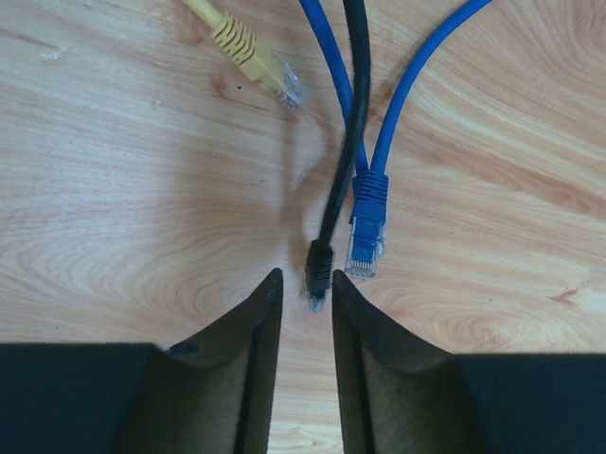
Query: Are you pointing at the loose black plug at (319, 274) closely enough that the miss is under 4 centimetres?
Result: Yes.
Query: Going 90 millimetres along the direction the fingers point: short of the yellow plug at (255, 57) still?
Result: No.
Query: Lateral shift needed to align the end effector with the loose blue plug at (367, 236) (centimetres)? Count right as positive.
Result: 2.5
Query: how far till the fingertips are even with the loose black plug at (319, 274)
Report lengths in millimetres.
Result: 16
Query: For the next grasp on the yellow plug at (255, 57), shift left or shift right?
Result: left
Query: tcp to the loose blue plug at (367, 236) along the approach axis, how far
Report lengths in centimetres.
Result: 1.5
